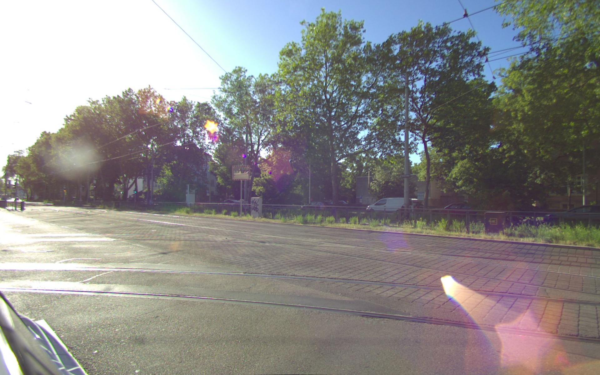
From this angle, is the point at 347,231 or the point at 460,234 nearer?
the point at 460,234

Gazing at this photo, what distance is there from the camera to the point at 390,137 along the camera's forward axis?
96.5 feet

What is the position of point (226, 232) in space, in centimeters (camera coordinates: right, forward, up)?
(-301, 1352, -194)

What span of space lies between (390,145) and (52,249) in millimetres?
27648

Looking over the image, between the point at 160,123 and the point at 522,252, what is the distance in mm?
53270

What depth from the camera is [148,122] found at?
4777cm

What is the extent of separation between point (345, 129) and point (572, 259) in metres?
26.2

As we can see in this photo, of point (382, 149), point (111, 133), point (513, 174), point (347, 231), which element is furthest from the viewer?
point (111, 133)

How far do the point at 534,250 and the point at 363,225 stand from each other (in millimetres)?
7333

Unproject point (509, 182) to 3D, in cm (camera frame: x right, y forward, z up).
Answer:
(1304, 1900, 24)

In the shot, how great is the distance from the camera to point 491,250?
28.5 ft

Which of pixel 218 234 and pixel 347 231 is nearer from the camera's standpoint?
pixel 218 234

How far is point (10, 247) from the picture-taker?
9615 mm

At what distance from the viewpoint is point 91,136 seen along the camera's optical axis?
6291 centimetres

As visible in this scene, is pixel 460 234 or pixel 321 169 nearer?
pixel 460 234

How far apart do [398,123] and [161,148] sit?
1860 inches

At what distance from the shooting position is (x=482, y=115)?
20.8 m

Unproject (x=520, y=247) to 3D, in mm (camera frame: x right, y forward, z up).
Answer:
(6699, 9262, -1766)

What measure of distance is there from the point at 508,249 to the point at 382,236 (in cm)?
427

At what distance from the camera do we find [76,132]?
50.7m

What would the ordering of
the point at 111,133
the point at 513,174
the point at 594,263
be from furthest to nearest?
the point at 111,133, the point at 513,174, the point at 594,263

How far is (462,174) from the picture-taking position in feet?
116

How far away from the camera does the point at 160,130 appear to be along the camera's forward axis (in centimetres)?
4646
